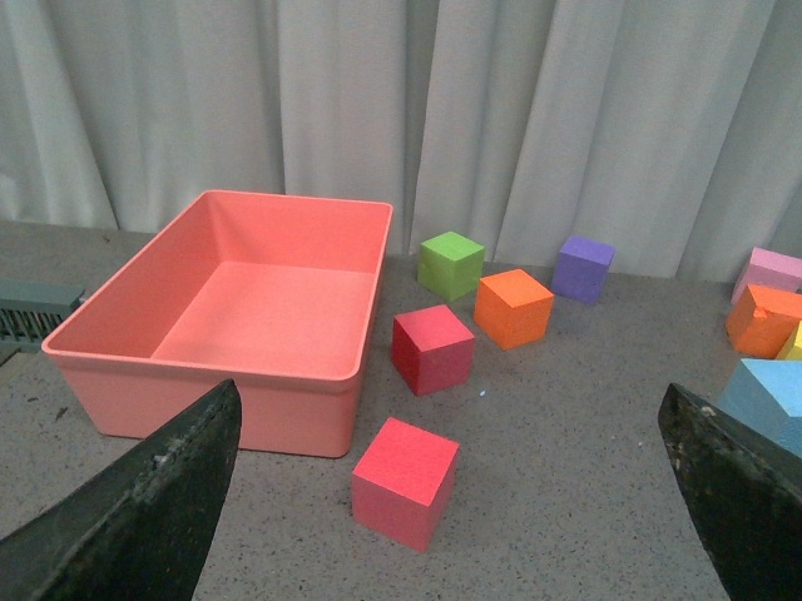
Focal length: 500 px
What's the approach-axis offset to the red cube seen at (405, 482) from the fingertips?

155 millimetres

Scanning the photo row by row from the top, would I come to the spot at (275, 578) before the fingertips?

no

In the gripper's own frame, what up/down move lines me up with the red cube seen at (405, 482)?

down by 205 millimetres

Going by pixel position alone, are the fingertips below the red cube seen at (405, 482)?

no

